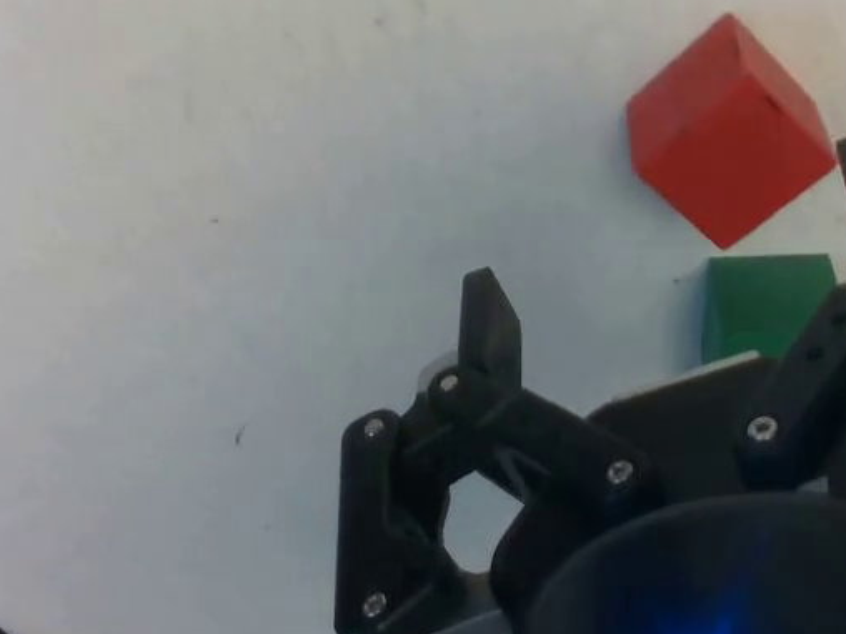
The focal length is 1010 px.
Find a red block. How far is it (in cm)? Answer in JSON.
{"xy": [730, 137], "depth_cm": 32.8}
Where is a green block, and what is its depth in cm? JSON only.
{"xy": [763, 300], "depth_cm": 39.8}
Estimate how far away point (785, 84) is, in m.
0.347
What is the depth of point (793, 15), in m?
0.352
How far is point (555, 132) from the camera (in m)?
0.383
